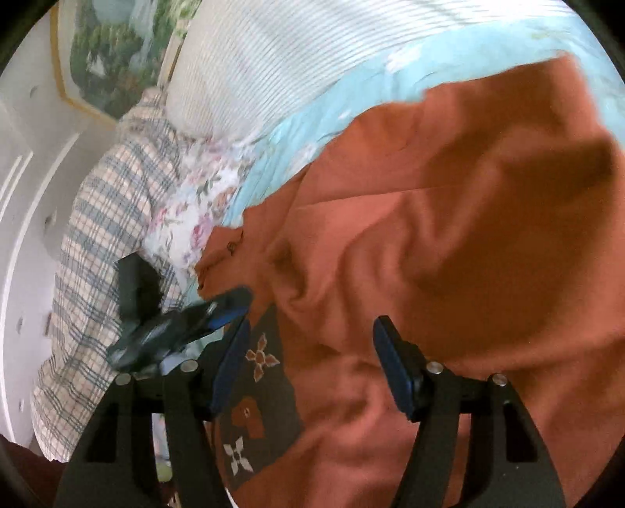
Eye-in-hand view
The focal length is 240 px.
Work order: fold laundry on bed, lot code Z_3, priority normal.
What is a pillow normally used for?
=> It supports the head while someone rests or sleeps.
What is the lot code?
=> Z_3
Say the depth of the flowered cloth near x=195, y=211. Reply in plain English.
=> Depth: 593 mm.
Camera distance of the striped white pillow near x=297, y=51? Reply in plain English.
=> Looks like 320 mm.
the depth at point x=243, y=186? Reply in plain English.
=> About 572 mm from the camera.
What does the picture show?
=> Black robot grippers reach toward a rumpled orange cloth with a dark flower-patterned patch, with a striped pillow, other fabrics and a framed picture behind it.
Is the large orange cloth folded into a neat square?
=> No, it's spread out and wrinkled.
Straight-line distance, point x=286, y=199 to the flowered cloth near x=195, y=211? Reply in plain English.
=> Around 367 mm, point to point.
